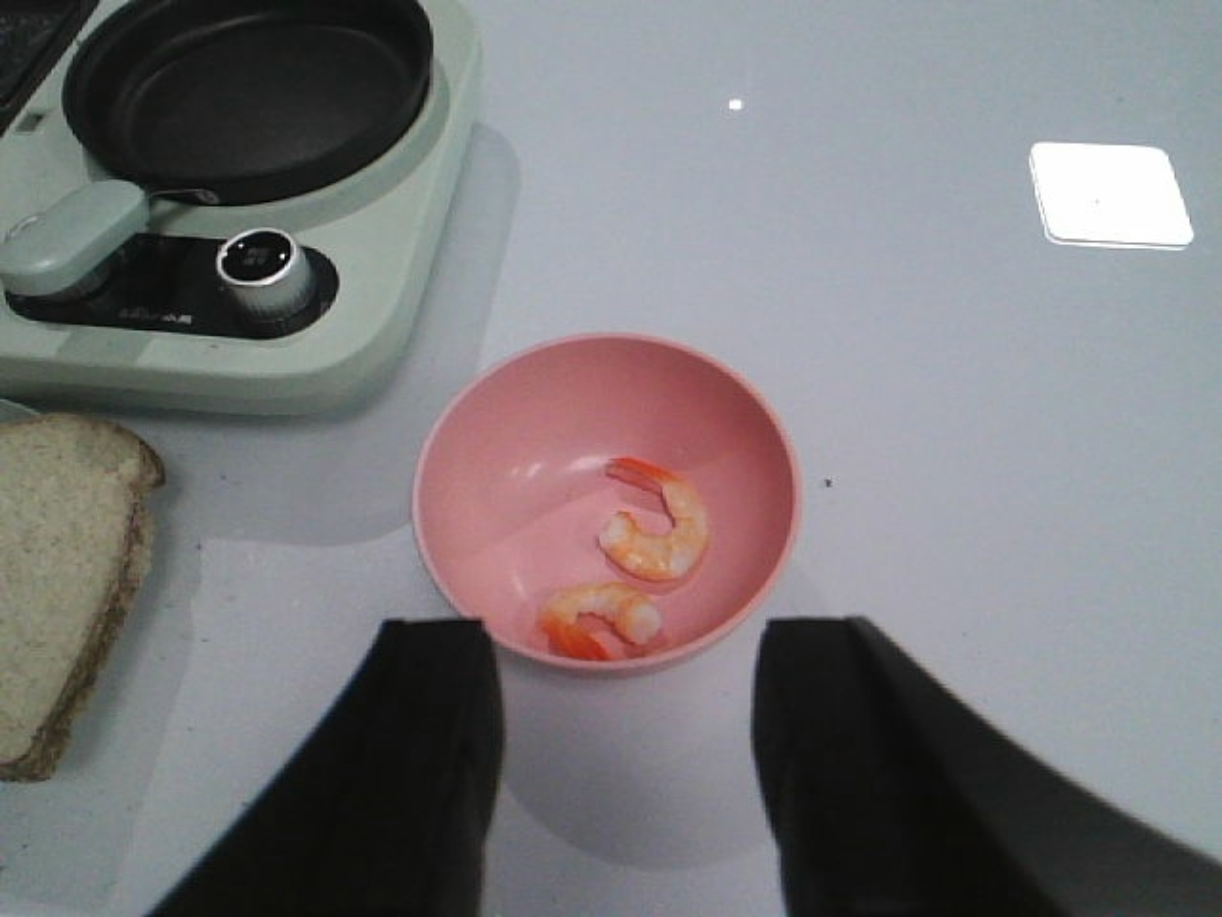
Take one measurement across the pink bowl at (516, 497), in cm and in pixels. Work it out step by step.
True size ≈ 13.2 cm
Edge pixels: (413, 503), (799, 503)
Size in pixels = 799 - 413 = 386 px
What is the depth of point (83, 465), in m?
0.37
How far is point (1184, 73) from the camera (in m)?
0.53
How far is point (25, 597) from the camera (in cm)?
34.5
